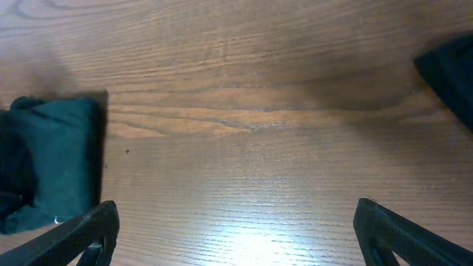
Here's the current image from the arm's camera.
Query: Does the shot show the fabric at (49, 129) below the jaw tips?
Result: no
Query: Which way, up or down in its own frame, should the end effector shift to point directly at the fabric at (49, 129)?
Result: down
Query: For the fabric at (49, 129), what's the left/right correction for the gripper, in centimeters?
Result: left 25.0 cm
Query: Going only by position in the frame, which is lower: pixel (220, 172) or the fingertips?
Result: the fingertips
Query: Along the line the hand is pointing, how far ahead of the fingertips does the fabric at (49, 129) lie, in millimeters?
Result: 219 mm
